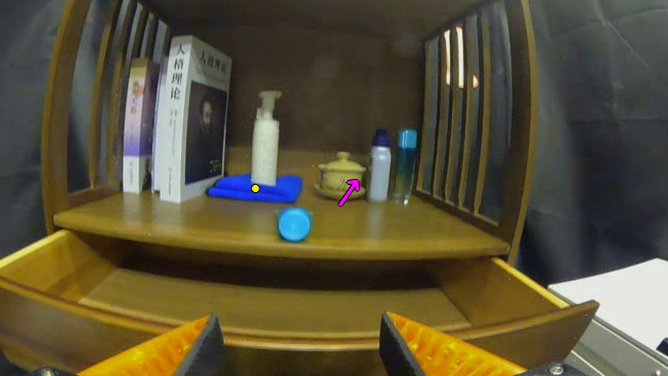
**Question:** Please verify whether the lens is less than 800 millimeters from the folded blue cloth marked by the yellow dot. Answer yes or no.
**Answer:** Yes

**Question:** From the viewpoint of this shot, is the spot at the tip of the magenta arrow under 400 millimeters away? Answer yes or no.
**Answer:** No

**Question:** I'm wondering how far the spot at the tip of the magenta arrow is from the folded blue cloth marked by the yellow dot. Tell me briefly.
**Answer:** Roughly 168 millimeters in a straight line.

